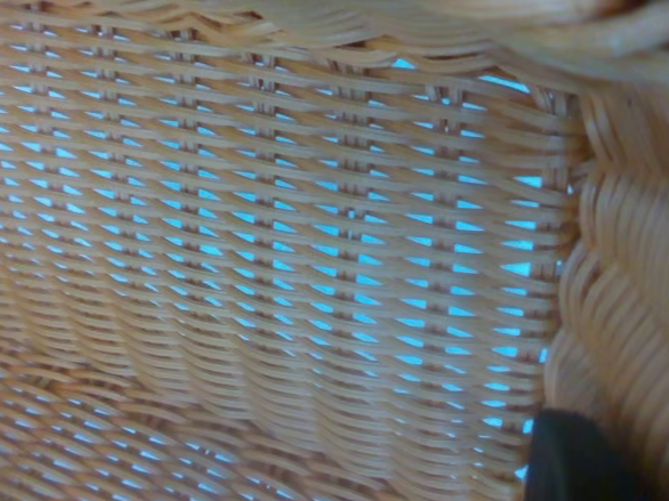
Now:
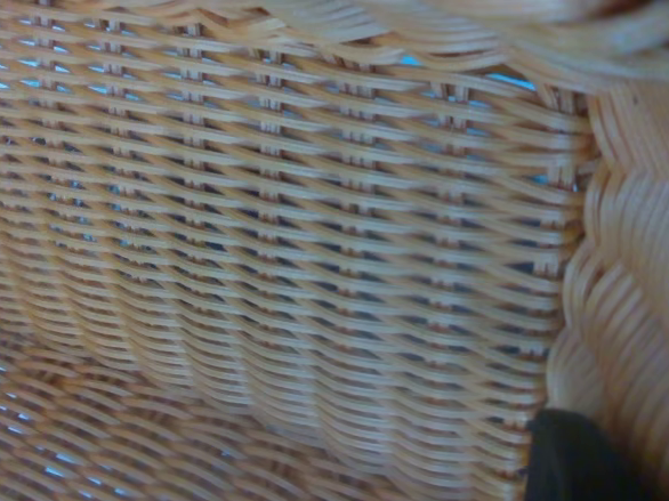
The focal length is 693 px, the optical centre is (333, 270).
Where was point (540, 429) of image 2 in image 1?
on the gripper
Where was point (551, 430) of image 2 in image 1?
on the gripper
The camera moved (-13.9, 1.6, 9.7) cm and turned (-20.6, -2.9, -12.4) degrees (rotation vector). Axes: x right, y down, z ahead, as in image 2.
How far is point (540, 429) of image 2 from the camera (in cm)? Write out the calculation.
In image 1: it moves with the camera, so can't triangulate
Depth by eye: about 12.0 cm
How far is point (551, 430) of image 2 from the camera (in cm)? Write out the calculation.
In image 1: it moves with the camera, so can't triangulate
Depth by eye: about 11.4 cm
